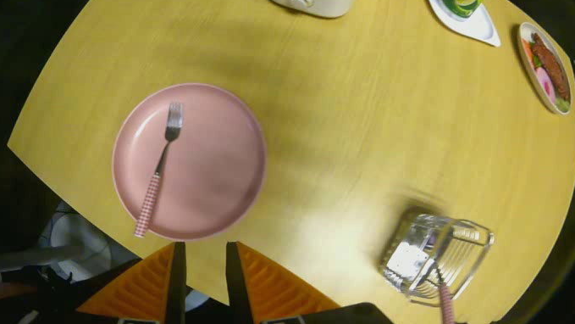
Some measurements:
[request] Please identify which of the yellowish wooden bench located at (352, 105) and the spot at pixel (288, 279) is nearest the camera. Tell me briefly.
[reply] The spot at pixel (288, 279), it seems.
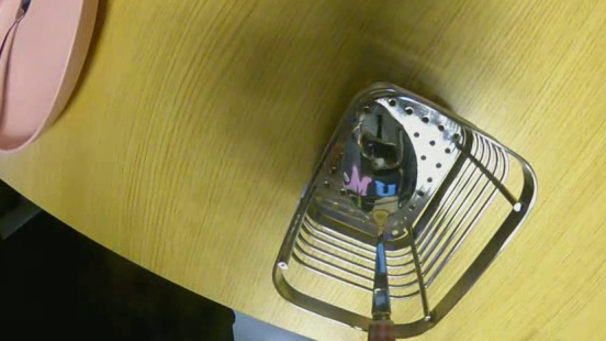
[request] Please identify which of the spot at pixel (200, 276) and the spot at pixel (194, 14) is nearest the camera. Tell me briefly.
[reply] The spot at pixel (194, 14), it seems.
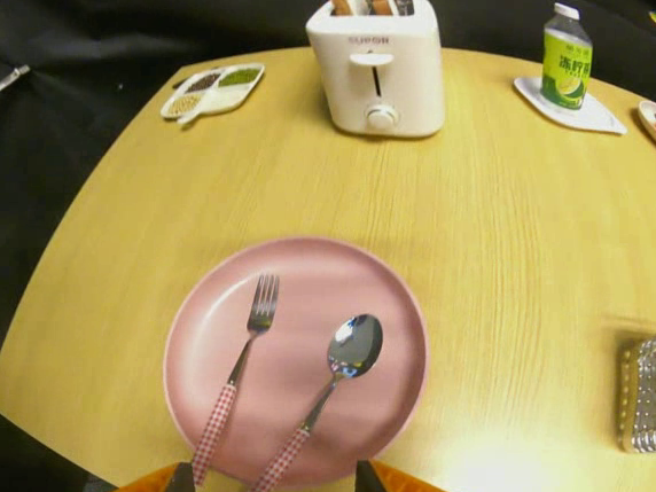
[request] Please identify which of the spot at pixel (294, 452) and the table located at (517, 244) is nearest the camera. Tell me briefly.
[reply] The spot at pixel (294, 452), it seems.
